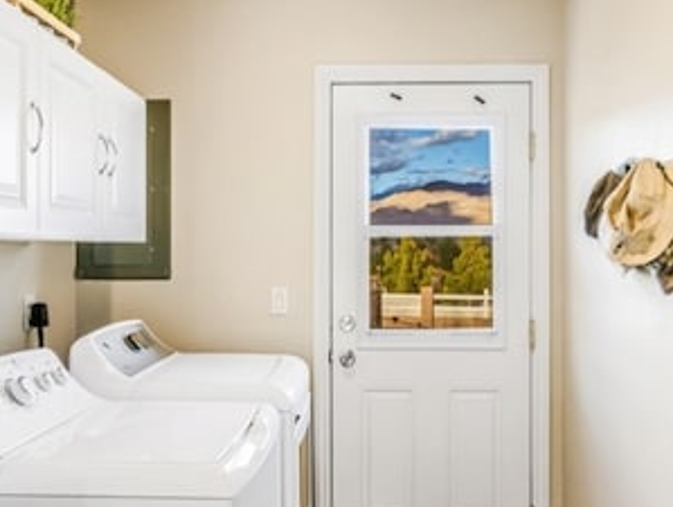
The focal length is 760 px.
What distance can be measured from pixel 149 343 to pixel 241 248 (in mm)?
555

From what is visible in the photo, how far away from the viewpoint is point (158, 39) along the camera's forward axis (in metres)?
3.18

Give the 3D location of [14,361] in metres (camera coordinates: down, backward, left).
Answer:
(0.29, -2.04, 0.87)

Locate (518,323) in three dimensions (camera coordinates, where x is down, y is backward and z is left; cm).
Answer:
(29, -317, -75)

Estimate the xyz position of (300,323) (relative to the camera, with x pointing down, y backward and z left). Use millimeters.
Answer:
(289, -3153, 151)

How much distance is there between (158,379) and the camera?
251cm

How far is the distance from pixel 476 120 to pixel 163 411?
5.89ft

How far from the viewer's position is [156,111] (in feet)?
10.4

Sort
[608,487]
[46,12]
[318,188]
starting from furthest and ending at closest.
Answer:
[318,188] > [608,487] > [46,12]

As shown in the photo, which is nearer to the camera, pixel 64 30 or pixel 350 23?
pixel 64 30

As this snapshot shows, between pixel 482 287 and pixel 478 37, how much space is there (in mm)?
1032

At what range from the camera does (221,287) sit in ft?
10.4

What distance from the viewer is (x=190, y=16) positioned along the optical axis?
317 cm

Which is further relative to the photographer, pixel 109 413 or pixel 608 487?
pixel 608 487

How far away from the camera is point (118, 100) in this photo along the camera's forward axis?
2655 millimetres

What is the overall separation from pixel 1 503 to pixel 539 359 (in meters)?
2.22

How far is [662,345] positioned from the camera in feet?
7.07

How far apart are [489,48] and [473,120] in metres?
0.30

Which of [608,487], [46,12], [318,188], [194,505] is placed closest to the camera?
[194,505]

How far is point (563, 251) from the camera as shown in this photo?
3144 millimetres

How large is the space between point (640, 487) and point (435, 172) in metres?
1.45

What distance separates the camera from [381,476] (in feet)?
10.4

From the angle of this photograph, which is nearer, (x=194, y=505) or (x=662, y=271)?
(x=194, y=505)
